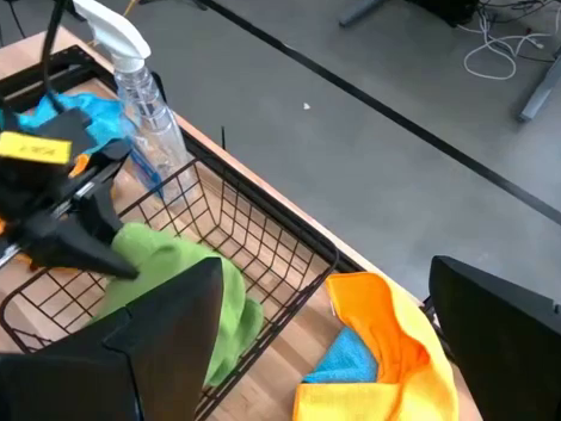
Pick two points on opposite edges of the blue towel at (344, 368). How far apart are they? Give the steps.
Physical span ≈ 5.3 cm
Opposite edges: (326, 354), (362, 382)
Apparent span = √((362 − 326)² + (382 − 354)²) = 46 px
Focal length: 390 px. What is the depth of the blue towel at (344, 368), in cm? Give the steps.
Distance = focal length × physical span / apparent span = 390 × 5.3 / 46 = 44.9 cm
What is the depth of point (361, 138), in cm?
195.1
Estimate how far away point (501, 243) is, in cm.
169.5
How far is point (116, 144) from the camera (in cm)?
35.8
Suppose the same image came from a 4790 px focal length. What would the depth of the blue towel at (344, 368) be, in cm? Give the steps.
Distance = focal length × physical span / apparent span = 4790 × 5.3 / 46 = 551.9 cm
